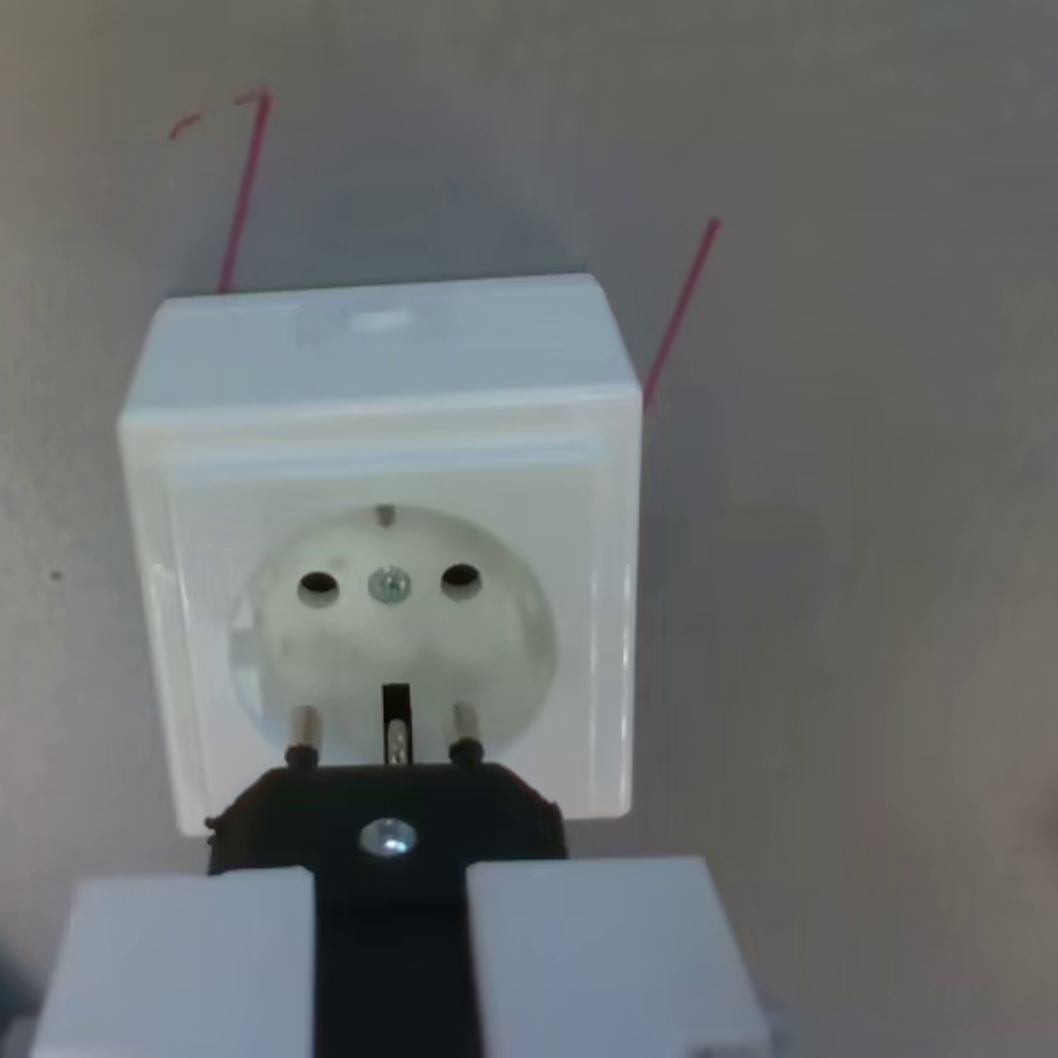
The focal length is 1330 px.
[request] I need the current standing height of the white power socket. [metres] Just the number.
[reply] 0.05
